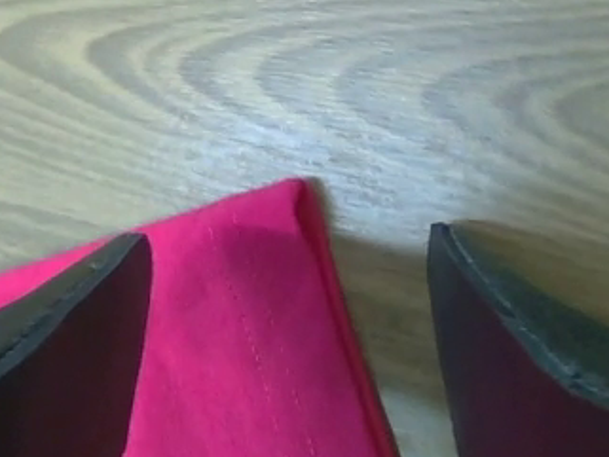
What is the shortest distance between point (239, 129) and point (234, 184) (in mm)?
13

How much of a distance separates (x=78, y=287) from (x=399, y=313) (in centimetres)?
7.1

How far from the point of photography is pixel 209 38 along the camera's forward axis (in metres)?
0.174

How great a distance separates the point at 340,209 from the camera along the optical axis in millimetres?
163

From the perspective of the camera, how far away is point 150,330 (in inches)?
7.36

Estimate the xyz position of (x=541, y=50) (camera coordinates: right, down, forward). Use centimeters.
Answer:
(4.6, -3.4, 14.1)

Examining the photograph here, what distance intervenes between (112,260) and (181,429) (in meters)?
0.073

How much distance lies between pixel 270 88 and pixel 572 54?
0.065 m

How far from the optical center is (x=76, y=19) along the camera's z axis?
0.630 feet

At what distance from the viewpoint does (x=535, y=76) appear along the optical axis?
0.467ft

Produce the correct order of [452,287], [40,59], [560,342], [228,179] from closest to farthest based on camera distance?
[560,342], [452,287], [228,179], [40,59]

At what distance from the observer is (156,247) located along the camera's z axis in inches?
7.27

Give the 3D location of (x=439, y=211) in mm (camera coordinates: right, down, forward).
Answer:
(27, -4, 153)

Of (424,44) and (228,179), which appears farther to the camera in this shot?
(228,179)

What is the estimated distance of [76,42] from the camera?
0.192m

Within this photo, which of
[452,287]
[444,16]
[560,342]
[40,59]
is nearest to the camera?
[560,342]

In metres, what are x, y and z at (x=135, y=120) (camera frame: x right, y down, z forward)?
(-0.042, -0.027, 0.186)

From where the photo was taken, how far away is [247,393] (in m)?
0.176

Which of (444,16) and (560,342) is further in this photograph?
(444,16)

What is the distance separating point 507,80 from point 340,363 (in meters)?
0.069

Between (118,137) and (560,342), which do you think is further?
(118,137)

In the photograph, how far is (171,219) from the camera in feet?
0.599

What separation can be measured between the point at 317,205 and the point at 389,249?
0.062 ft
